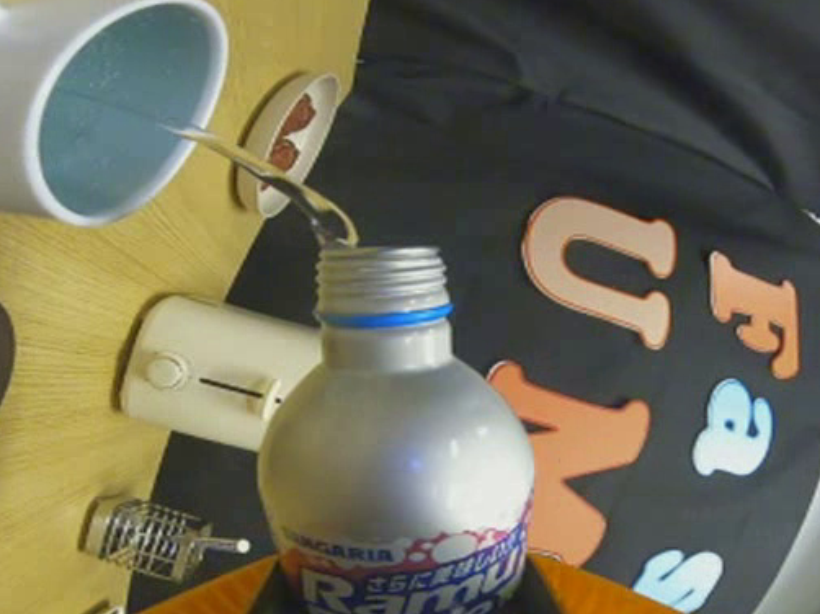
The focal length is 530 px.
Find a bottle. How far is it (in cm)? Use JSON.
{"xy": [396, 444], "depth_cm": 10.3}
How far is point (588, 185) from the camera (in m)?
0.770
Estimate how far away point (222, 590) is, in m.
0.119
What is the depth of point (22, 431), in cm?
27.0
